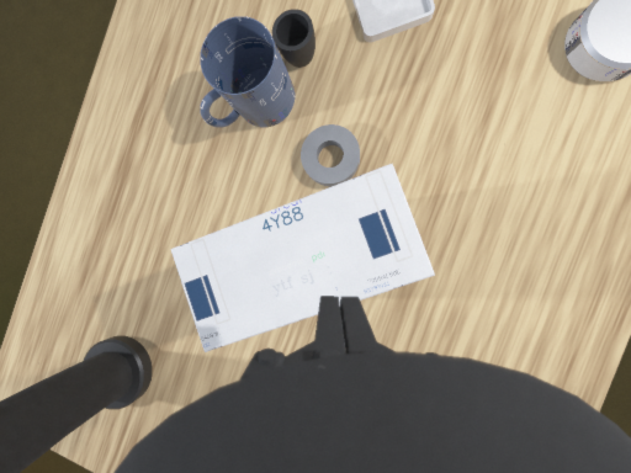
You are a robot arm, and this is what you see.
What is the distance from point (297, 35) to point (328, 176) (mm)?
Around 178 mm
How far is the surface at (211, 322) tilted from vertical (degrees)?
Around 90 degrees
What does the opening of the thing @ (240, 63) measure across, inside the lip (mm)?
Around 75 mm
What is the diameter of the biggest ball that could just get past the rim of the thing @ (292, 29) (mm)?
Around 37 mm
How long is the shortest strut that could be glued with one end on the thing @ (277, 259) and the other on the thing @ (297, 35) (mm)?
Around 185 mm
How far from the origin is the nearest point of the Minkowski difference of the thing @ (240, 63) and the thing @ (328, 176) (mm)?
Around 43 mm
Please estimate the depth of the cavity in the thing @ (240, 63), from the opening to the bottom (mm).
Around 93 mm
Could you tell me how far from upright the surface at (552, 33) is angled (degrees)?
Around 90 degrees
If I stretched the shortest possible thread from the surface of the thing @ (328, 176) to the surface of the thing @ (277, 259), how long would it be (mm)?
Around 37 mm
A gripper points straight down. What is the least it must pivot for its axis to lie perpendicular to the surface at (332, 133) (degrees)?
Around 1 degree
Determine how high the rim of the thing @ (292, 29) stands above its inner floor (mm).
Around 39 mm
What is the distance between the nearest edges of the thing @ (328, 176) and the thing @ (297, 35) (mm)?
Around 80 mm
